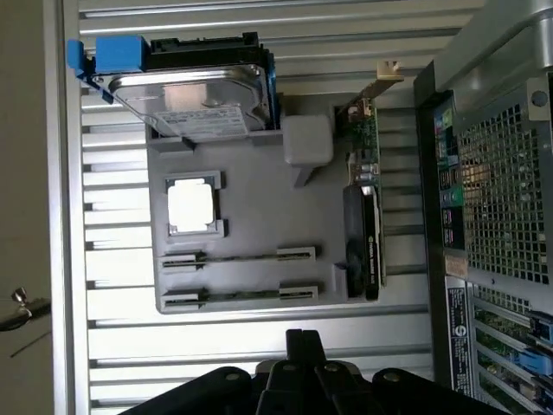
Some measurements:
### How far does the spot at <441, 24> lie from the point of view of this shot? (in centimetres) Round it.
Approximately 35 cm.

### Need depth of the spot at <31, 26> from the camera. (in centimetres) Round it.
Estimated at 115 cm.

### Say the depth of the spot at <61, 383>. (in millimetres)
I'd estimate 338 mm.

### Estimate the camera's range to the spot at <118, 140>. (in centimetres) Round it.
Depth: 35 cm.

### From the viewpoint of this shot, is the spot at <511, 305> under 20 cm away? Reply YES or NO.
NO

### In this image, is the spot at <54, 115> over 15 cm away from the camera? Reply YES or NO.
YES

